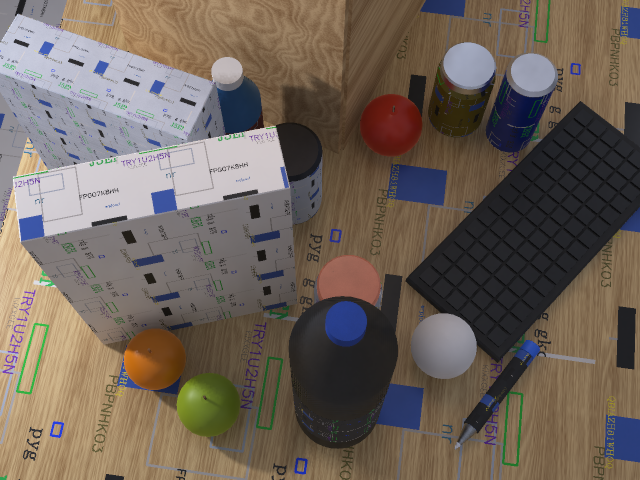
Prompt: How far is the box seen at (165, 233) from me, looking through this camera, in inches? Digits only.
Response: 29.9

Prompt: How far is the marker seen at (498, 391) from me, looking through this camera, in inches? Digits only.
Response: 37.8

Prompt: How far is the bottle seen at (341, 369) from me, looking through this camera, in inches? Digits only.
Response: 28.1

